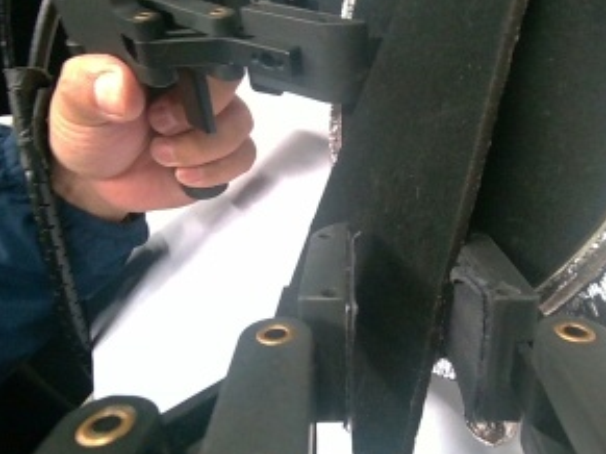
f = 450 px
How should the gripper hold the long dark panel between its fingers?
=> Squarely, with even pressure
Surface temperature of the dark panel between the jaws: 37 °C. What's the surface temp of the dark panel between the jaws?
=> 37 °C
The point @ (427, 148) is how far from the camera in cm? Answer in a sentence.
=> I'd say 8.5 cm.
What's the distance to the point at (442, 36) from the camera position in cm? Tell me briefly.
=> Somewhere near 8.6 cm.
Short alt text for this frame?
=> Hand working a trigger beside black gripper jaws
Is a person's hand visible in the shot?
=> Yes
What distance is the point at (98, 188) from the camera at in cm? Tell me briefly.
=> Roughly 24.9 cm from the viewpoint.
